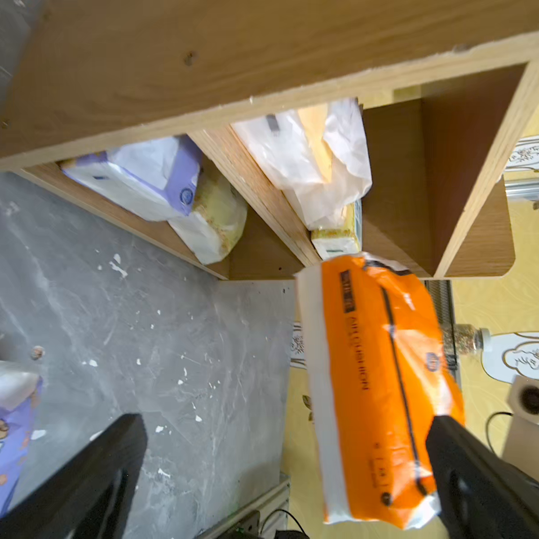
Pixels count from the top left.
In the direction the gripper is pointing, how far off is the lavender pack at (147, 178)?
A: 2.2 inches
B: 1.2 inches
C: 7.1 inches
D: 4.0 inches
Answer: C
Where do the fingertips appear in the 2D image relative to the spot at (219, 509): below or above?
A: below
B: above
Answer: B
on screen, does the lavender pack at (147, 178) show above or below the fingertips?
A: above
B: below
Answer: A
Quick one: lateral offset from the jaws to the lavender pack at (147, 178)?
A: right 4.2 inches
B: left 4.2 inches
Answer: B
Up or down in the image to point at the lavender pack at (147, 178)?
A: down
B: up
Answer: B
